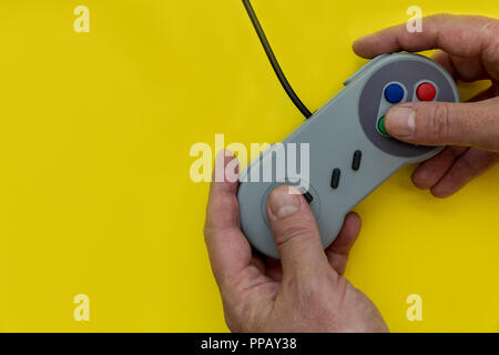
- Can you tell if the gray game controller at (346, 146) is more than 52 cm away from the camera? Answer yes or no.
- No
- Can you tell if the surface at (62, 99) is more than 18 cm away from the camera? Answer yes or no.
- Yes
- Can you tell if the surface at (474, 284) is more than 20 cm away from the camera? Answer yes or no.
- Yes
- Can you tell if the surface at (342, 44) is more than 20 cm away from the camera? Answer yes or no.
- Yes
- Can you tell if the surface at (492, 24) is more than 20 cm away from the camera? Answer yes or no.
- Yes
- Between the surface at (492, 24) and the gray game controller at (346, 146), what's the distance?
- 0.11 m
